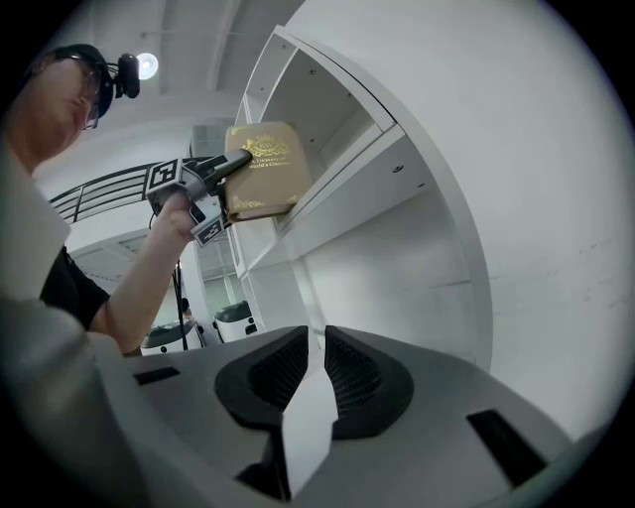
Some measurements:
**Question:** Quick one: depth of the spot at <390, 349>, in mm? Number only.
**Answer:** 68

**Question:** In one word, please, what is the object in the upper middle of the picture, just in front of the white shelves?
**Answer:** Book

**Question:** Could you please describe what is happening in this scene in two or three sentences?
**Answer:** A person wearing glasses and head-mounted gear is using a hand-held gripper to hold a brown item with gold decoration next to a white shelving unit. The view is through a fisheye lens, with another gripper's black ridged fingers at the bottom. The surrounding room is mostly white, with a dark railing in the background.

**Question:** Can you measure the book at pixel <262, 168> to the spot at <289, 279>, in mm? Number only.
**Answer:** 568

**Question:** Which is further off, the spot at <289, 279> or the book at pixel <262, 168>?
**Answer:** spot at <289, 279>

**Question:** Tell me the distance from the viewpoint to the spot at <188, 178>. (in mm) Number only.
**Answer:** 172

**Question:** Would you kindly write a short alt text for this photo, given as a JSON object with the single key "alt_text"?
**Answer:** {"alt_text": "Fisheye view from a gripper of a person in head-mounted gear working beside a white shelving unit"}

